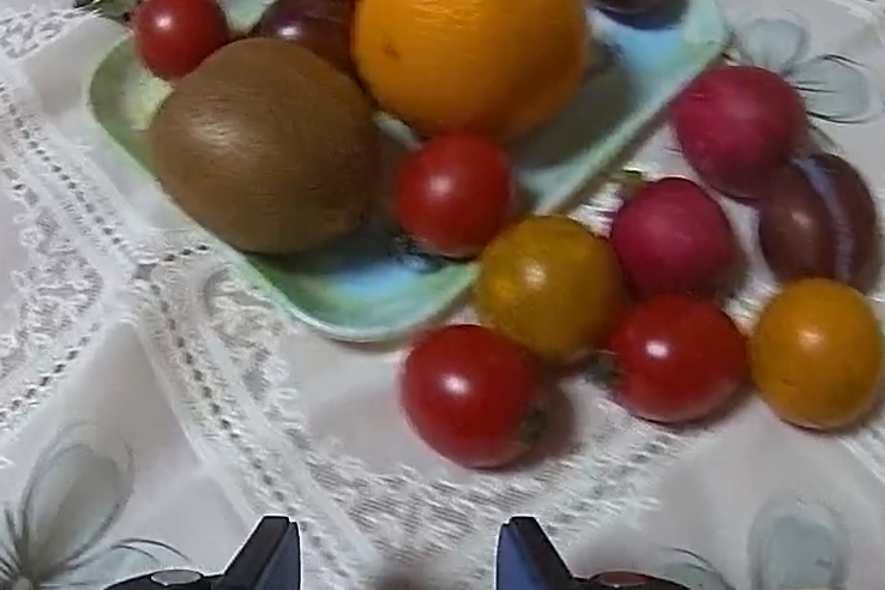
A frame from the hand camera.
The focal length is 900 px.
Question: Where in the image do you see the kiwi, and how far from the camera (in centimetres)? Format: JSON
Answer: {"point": [266, 142], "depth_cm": 21.4}

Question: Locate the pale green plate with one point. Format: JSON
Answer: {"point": [384, 300]}

